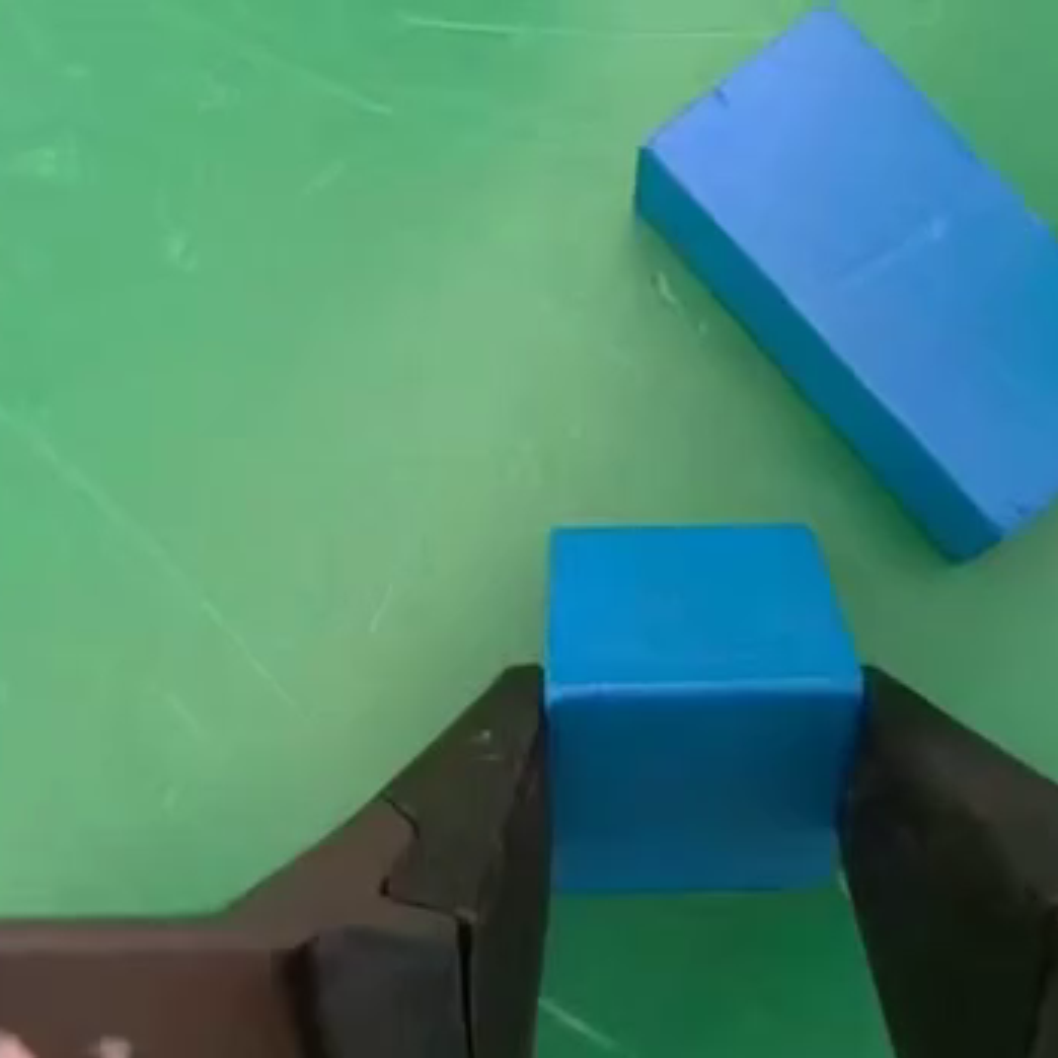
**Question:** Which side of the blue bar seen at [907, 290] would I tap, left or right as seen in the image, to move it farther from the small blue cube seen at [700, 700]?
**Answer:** Left.

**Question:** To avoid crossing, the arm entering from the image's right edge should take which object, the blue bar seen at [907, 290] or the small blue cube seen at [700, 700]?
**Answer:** The blue bar.

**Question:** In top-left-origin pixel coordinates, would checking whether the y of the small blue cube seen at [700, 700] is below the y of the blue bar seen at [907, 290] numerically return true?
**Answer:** No.

